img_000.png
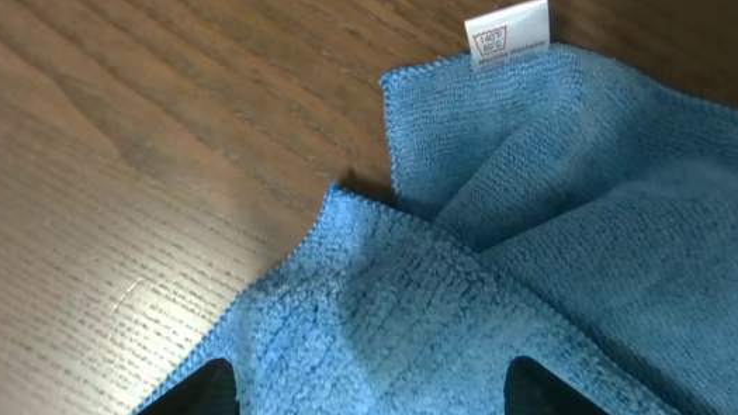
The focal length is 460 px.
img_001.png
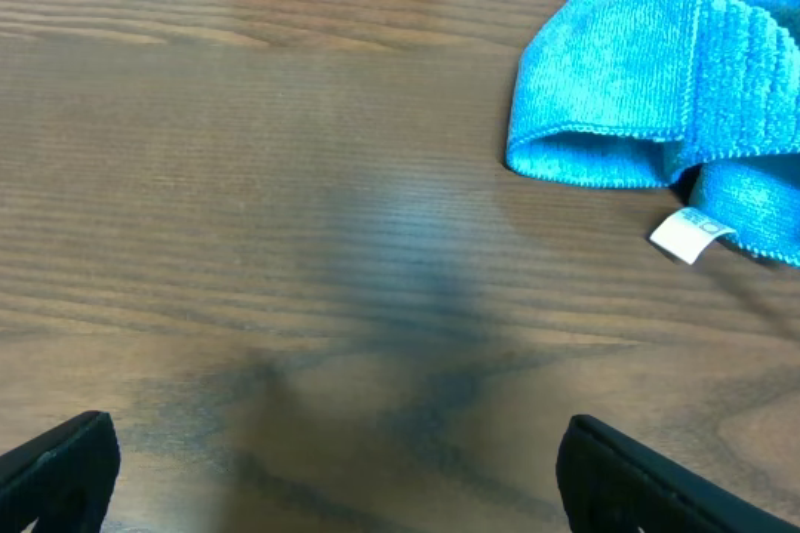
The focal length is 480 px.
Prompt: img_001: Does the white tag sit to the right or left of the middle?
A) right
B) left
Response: A) right

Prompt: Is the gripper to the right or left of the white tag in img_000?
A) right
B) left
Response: B) left

